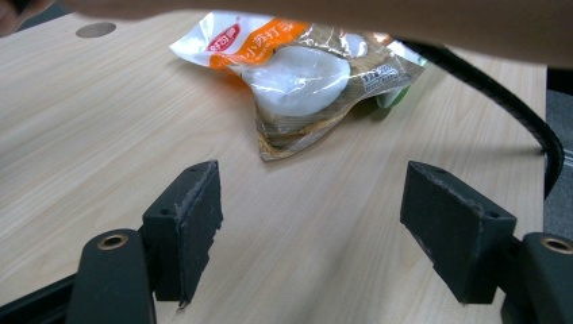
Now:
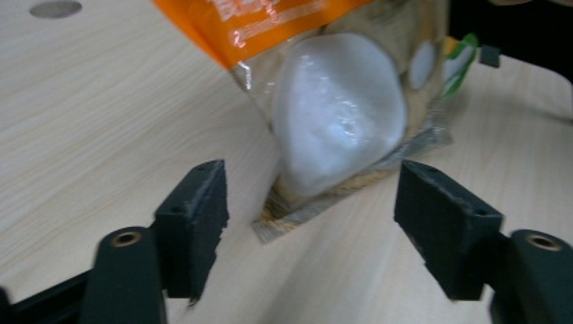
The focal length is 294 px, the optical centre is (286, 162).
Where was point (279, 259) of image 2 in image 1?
[283, 197]
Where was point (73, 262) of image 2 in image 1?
[128, 206]
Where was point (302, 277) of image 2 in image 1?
[301, 208]
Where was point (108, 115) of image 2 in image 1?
[144, 105]
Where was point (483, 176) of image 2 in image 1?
[456, 131]
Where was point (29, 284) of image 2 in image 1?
[99, 220]
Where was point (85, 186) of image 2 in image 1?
[132, 156]
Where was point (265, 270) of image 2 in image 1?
[272, 205]
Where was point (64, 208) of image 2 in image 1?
[117, 171]
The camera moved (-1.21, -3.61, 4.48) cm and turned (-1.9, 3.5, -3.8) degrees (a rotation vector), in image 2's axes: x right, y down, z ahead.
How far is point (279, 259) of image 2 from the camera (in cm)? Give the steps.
In image 1: (283, 197)
Lens distortion: small
Corrected for the turn = (283, 197) rotated by (1.9, -3.5, 3.8) degrees = (263, 186)
Shift in y = 186 − 259 = -73 px
Pixels from centre = 186 − 162 = 24 px
Depth = (focal length × move down − pixels from centre × move ahead) / shift = (294 × (-3.61) − 24 × 4.48) / (-73) = (-1061.34 − 107.52) / (-73) = -1168.86 / (-73) = 16.0 cm
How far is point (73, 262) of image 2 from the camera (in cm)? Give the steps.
In image 1: (128, 206)
Lens distortion: small
Corrected for the turn = (128, 206) rotated by (1.9, -3.5, 3.8) degrees = (102, 186)
Shift in y = 186 − 262 = -76 px
Pixels from centre = 186 − 162 = 24 px
Depth = (focal length × move down − pixels from centre × move ahead) / shift = (294 × (-3.61) − 24 × 4.48) / (-76) = (-1061.34 − 107.52) / (-76) = -1168.86 / (-76) = 15.4 cm
